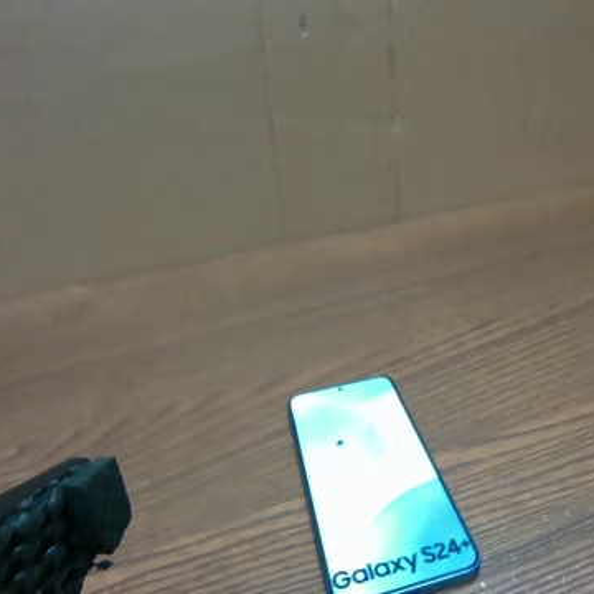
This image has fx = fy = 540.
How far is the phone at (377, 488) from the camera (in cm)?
30.5
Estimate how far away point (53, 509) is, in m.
0.076
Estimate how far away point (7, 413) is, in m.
0.391
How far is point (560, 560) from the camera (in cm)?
26.4
